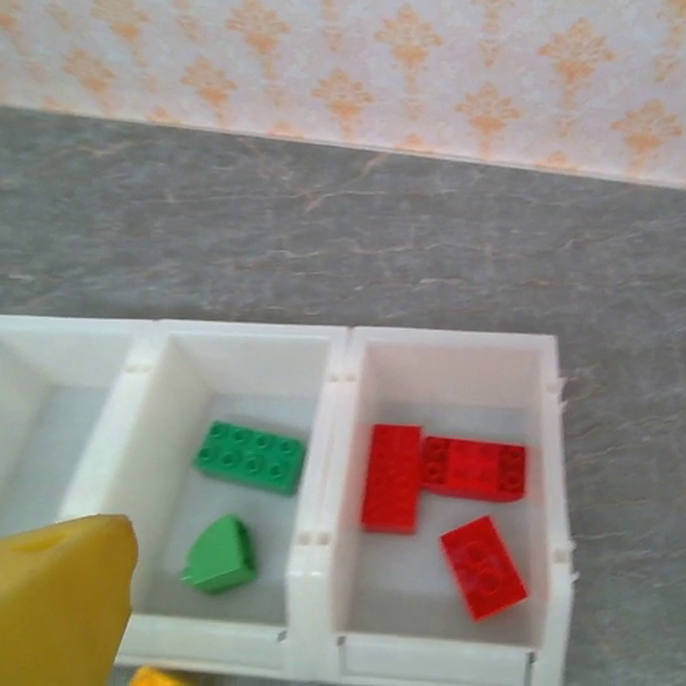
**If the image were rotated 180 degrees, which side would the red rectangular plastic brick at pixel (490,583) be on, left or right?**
left

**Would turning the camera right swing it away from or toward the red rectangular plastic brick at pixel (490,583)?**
toward

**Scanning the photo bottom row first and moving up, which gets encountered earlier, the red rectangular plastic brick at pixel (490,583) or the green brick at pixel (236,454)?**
the red rectangular plastic brick

